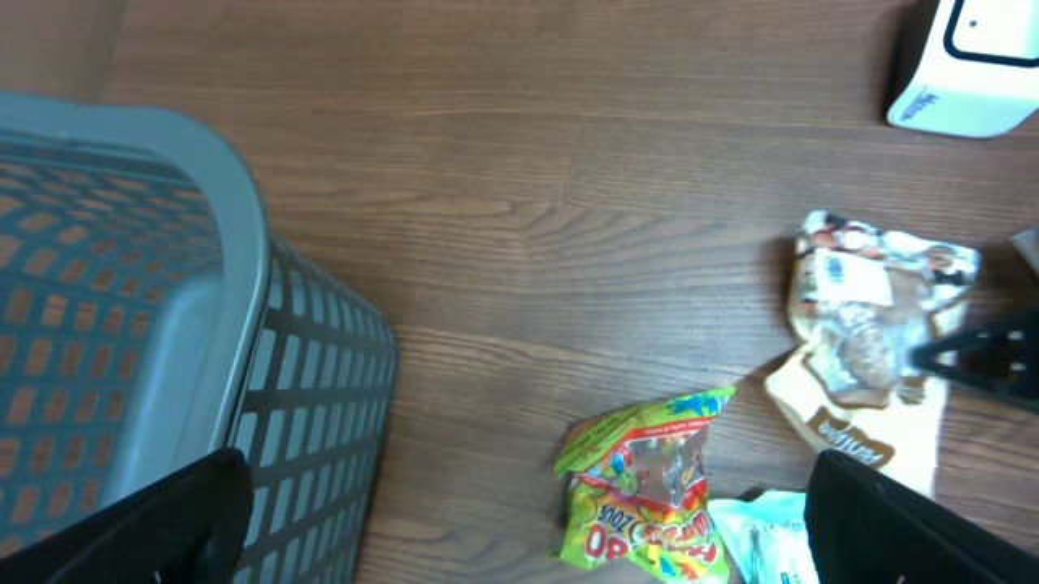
<question>How wide does the hand have to open to take the white barcode label? Roughly is fine. Spell it out.</question>
<answer>Three centimetres.</answer>
<question>How far away does the white barcode label sit from the point where this was shot? Roughly is fine. Spell it out.</question>
<answer>Thirty-nine centimetres.</answer>
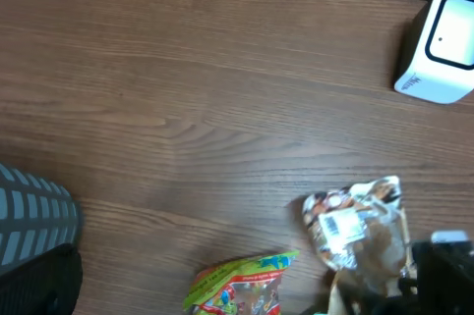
<question>How far away does the white barcode label near (340, 224) sit from the point where this was shot? Roughly is fine. Spell it out.</question>
<answer>Thirty-eight centimetres.</answer>
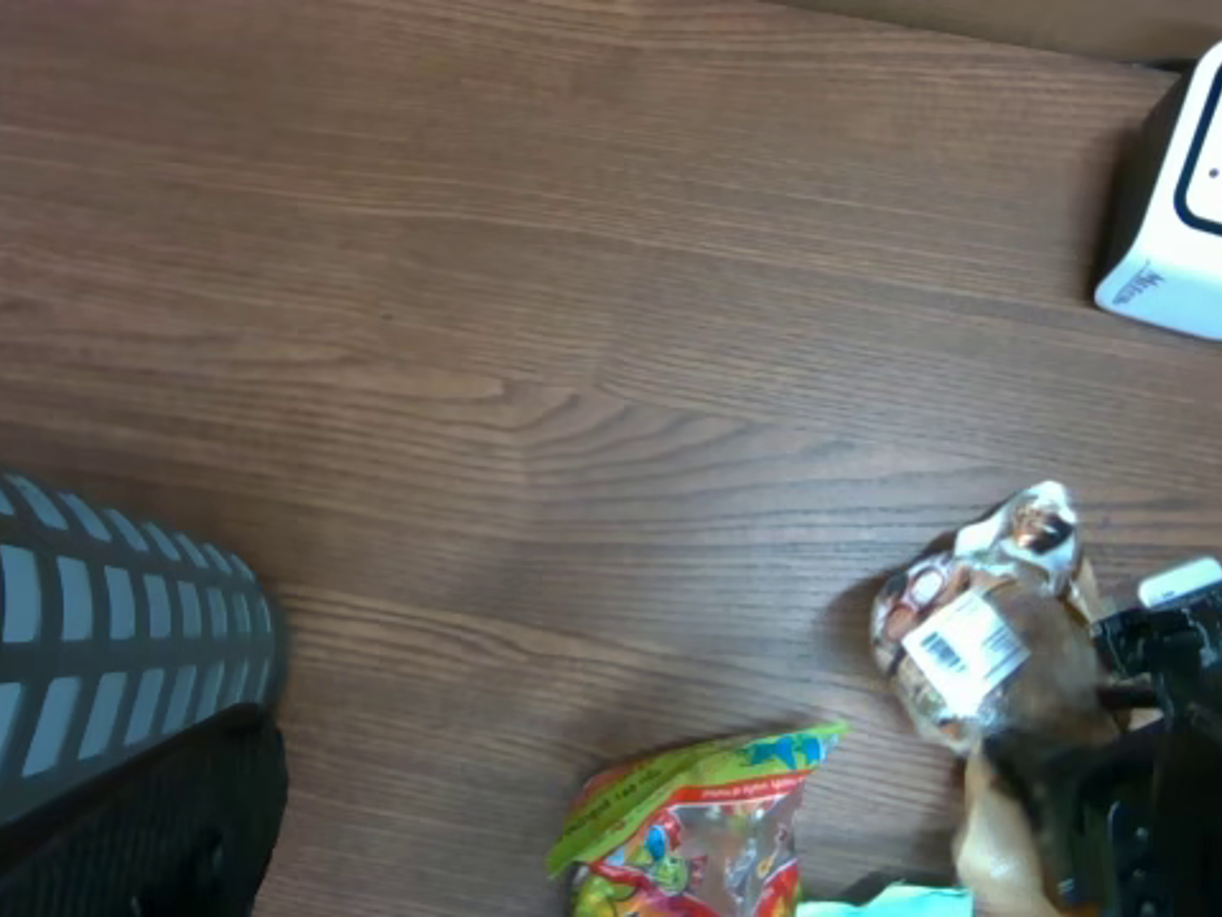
<question>How far away does the dried mushroom bag near (991, 607) sit from the point where this was shot? Roughly is fine. Spell it out.</question>
<answer>Thirty-eight centimetres.</answer>
